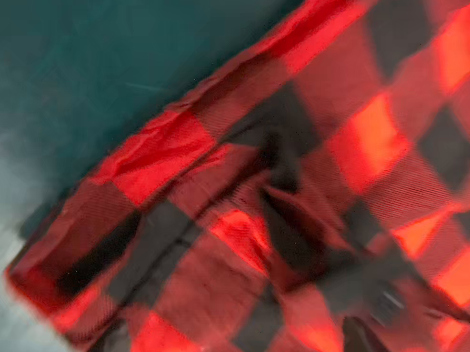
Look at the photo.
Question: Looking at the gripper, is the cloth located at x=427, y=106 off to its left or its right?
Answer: Right, that's it.

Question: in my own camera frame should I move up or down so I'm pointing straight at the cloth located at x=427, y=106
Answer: Shift up, then it points at the cloth located at x=427, y=106.

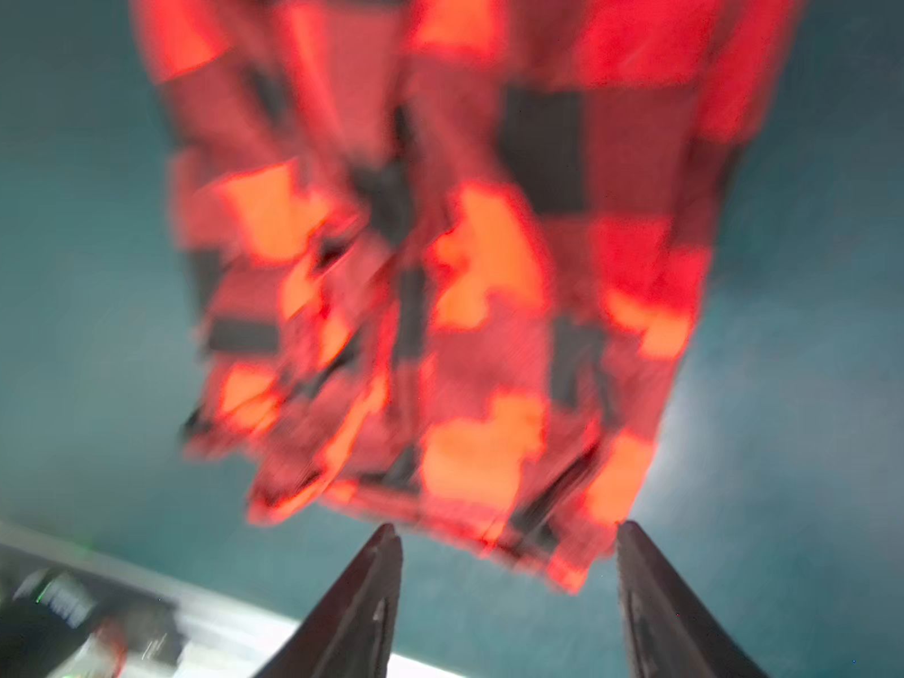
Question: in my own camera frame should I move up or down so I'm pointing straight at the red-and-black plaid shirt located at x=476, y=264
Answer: Shift up, then it points at the red-and-black plaid shirt located at x=476, y=264.

